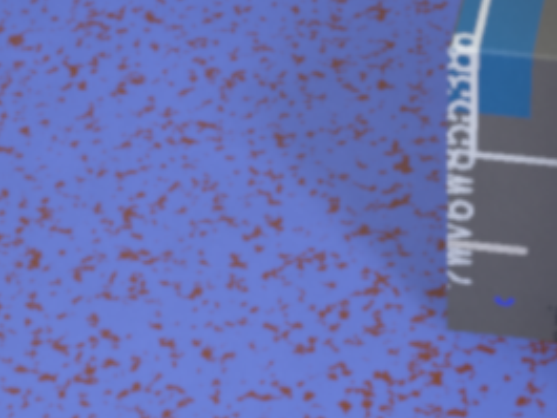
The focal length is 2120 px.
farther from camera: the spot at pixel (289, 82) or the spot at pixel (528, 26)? The spot at pixel (289, 82).
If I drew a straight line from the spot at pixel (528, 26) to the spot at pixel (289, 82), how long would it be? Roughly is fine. 16 cm.
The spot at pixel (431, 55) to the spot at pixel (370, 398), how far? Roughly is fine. 16 cm.
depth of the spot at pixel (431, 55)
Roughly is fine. 70 cm.
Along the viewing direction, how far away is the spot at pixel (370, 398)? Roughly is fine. 58 cm.
